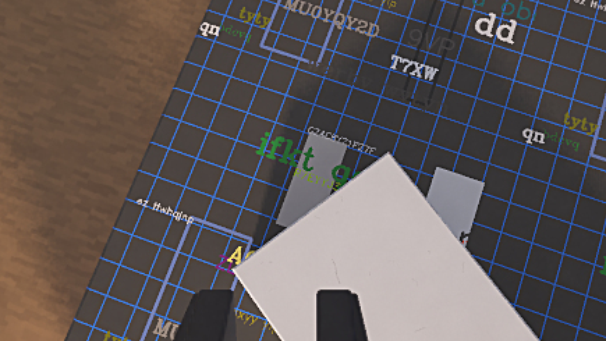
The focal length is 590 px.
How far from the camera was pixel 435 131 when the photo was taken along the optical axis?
0.855 ft

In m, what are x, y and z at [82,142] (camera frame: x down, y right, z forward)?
(-0.054, -0.425, 1.152)

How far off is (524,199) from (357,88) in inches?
3.48

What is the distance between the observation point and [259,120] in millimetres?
266

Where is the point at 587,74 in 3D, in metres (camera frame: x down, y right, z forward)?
(-0.044, 0.129, 0.262)

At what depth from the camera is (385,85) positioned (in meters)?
0.266

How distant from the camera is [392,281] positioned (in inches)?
8.63

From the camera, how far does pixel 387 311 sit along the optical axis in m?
0.217

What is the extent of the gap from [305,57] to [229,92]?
3.9 cm

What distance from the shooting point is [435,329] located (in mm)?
215

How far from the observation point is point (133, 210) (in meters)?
0.262

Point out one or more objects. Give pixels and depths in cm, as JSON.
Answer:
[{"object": "box", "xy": [403, 298], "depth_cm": 21.8}]

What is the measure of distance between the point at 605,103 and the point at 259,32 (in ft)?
0.526

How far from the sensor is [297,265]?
222 millimetres
